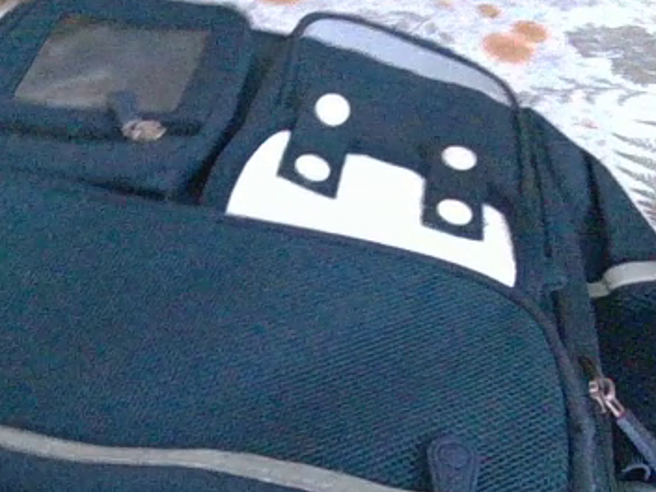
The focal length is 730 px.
So how far is the spot at pixel x=532, y=250 from the spot at pixel x=533, y=483, in cm?
12.1 centimetres

So how far is the spot at pixel x=176, y=53 from the spot at pixel x=317, y=299, in cm?
18.6 centimetres

So how far is the spot at pixel x=438, y=105 from the spot at pixel x=8, y=315, in cm?
22.7 centimetres

Report the depth value at the spot at pixel x=8, y=315. (Unit: cm)
20.6 centimetres

What's the depth to the spot at pixel x=60, y=300, in cm?
21.3 centimetres

